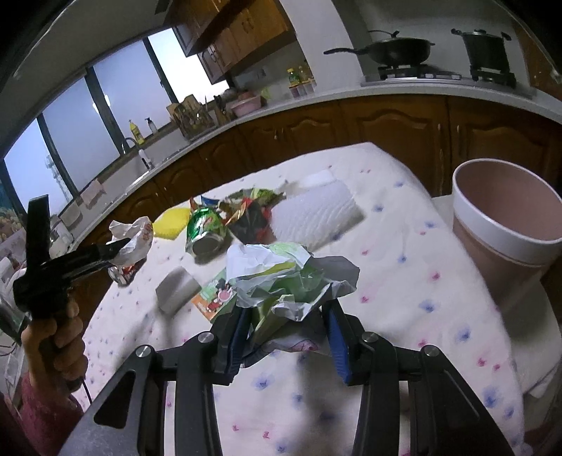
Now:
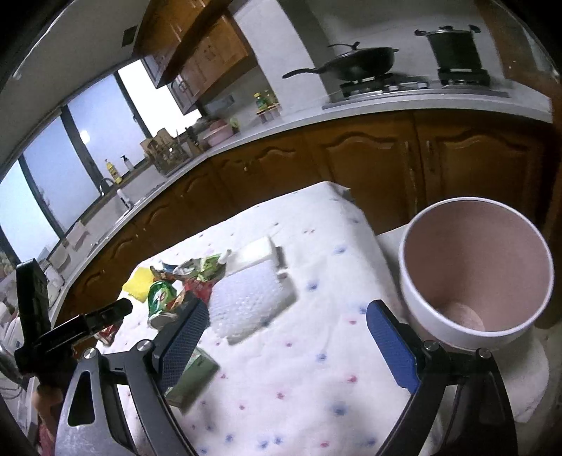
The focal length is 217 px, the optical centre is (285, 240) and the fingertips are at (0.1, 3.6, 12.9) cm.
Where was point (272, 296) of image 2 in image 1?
[341, 213]
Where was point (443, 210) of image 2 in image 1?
[480, 167]
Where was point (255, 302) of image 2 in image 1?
[323, 218]
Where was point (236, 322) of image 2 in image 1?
[303, 237]
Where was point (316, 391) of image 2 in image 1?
[403, 289]
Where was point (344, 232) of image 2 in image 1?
[399, 173]
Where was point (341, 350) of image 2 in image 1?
[419, 253]
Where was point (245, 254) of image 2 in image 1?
[307, 181]
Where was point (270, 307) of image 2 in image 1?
[339, 223]
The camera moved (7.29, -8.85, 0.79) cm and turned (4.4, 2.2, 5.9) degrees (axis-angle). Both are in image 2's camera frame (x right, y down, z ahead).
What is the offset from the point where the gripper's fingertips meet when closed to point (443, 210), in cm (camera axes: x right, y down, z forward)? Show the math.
In image 1: (480, 167)
Lens distortion: too large to triangulate
Depth ≈ 23.1 cm
Right of the camera ≈ 21.1 cm
Down from the camera ≈ -3.9 cm
Offset = (right, down, depth) - fingertips = (21.1, -3.9, 23.1) - (0.1, 3.6, 12.9) = (21.0, -7.5, 10.2) cm
Between the fingers? no
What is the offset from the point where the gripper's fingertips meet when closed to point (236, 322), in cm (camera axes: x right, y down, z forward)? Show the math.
In image 1: (303, 237)
Lens distortion: too large to triangulate
Depth ≈ 24.6 cm
Right of the camera ≈ -5.9 cm
Down from the camera ≈ 10.1 cm
Offset = (right, down, depth) - fingertips = (-5.9, 10.1, 24.6) - (0.1, 3.6, 12.9) = (-6.0, 6.5, 11.7) cm
Between the fingers? no
